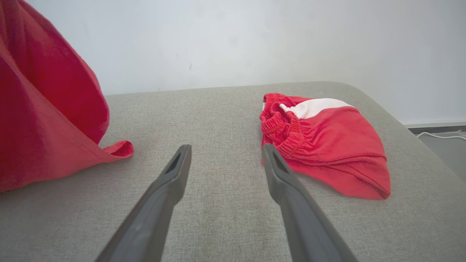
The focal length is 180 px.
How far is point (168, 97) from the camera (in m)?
0.387
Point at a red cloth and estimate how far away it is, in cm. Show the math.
Location: (327, 144)
Edges: (263, 134), (386, 158)
Span in the image = √((386 − 263)² + (158 − 134)²) = 125 px
Physical span ≈ 14.6 cm
Distance from the camera = focal length × physical span / span in the image = 180 × 14.6 / 125 = 21.0 cm
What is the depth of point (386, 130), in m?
0.295
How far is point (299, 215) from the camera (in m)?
0.069
